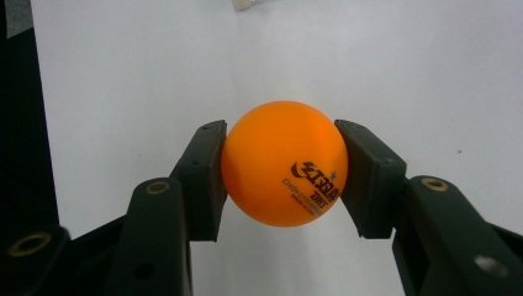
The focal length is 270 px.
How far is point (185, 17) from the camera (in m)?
0.200
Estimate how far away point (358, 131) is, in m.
0.097
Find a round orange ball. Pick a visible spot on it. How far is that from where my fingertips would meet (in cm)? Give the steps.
Where the fingertips would meet: at (282, 163), depth ≈ 11.2 cm
Round orange ball: at (284, 163), depth ≈ 8.3 cm
Forward = object depth - fingertip depth = 8.3 - 11.2 = -2.9 cm
Right of the fingertips ≈ -0.2 cm
Down from the fingertips ≈ -0.2 cm
Distance = sqrt(forward^2 + right^2 + down^2) = sqrt((-2.9)^2 + (-0.2)^2 + (-0.2)^2) = 2.9 cm
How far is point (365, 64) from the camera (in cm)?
18.5
